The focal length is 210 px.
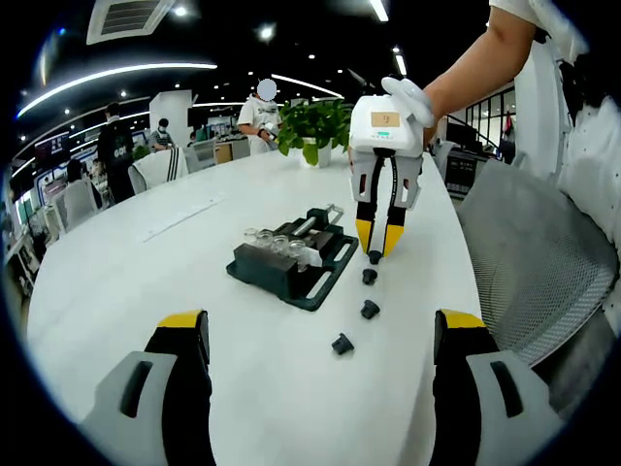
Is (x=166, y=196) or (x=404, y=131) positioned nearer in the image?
(x=404, y=131)

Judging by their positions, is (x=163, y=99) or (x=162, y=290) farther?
(x=163, y=99)

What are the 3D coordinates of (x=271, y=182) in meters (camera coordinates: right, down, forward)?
(-0.155, -0.146, 0.661)

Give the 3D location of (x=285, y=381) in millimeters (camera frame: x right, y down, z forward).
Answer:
(-26, 125, 129)

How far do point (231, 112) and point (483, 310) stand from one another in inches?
273.10

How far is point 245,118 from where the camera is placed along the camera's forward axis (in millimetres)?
1494

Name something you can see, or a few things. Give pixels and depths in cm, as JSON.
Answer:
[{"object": "potted plant", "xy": [315, 131], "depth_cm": 73.9}]

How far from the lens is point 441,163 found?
1322 mm

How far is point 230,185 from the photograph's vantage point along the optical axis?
65.6cm

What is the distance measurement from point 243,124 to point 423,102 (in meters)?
1.725

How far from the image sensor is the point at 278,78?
4.701 meters

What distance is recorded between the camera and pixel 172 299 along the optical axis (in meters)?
0.200

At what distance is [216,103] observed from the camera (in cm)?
494.4

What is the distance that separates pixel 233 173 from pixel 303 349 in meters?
0.861

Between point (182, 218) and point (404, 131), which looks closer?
point (404, 131)

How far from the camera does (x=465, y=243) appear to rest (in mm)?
297

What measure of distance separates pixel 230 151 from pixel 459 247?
553.3 cm

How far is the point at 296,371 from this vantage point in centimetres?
13.8
